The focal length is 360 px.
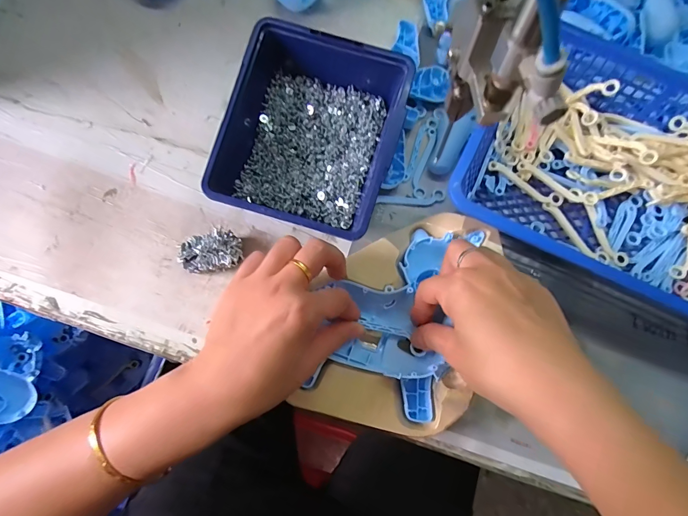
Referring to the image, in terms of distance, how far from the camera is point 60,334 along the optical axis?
0.540 m

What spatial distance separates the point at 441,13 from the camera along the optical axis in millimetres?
401

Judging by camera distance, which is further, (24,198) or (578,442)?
(24,198)

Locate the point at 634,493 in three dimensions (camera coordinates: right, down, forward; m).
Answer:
(0.136, 0.111, 0.164)

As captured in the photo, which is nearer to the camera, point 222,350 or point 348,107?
point 222,350

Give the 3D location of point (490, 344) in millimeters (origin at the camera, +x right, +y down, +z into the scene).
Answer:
(81, 48, 195)

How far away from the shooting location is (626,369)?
1.052 feet

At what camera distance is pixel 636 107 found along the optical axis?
35.4cm

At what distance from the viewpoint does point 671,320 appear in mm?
332

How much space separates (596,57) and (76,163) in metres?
0.513

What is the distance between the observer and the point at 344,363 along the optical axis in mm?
282

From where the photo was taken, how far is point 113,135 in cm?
36.5

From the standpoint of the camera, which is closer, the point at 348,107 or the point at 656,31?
the point at 348,107

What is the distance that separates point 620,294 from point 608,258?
0.117ft

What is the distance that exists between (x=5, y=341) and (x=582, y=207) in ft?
2.394

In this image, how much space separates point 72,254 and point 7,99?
178 mm

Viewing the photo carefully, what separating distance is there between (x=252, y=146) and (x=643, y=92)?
376mm

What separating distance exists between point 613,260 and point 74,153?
538 millimetres

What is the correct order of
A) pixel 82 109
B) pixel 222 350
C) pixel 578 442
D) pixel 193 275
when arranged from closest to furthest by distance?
pixel 578 442 < pixel 222 350 < pixel 193 275 < pixel 82 109

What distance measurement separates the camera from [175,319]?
325 mm

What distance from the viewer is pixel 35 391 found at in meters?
0.478

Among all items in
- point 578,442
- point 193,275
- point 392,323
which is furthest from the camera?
point 193,275

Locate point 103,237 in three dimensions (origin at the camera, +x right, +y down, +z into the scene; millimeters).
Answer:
(-233, -20, 346)
